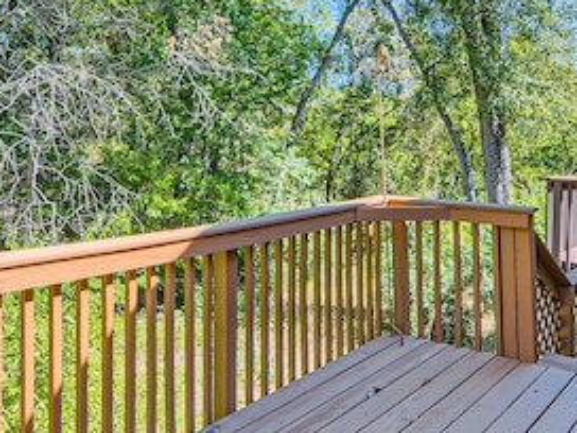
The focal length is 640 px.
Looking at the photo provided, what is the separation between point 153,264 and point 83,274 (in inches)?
13.5

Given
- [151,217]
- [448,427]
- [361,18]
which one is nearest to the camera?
[448,427]

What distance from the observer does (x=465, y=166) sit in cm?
1076

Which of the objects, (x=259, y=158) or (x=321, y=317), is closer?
(x=321, y=317)

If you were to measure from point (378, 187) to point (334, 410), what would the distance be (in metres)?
10.0

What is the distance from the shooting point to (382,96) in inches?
431

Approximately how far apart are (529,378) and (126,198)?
5.08m

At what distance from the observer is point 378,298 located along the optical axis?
396cm

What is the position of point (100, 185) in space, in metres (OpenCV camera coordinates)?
(-2.23, -0.38, 7.42)

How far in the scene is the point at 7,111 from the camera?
6646 millimetres

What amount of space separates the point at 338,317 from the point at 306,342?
0.32 metres

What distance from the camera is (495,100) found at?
8818mm

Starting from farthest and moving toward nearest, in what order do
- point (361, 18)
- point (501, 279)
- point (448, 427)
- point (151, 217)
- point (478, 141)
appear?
point (478, 141) > point (361, 18) > point (151, 217) > point (501, 279) > point (448, 427)

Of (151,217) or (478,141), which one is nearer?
(151,217)

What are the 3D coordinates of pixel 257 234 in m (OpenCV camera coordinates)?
(-0.15, 0.07, 2.97)

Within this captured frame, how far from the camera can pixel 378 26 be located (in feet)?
32.4

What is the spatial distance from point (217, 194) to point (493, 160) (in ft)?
14.3

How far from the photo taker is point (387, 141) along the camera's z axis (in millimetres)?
12805

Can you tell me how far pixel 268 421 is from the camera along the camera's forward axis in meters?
2.89

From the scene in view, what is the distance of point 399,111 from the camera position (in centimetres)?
1171

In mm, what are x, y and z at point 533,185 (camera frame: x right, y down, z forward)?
(5576, -771, 15025)

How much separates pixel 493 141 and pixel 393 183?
3.79 meters

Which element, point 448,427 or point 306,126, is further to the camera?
point 306,126
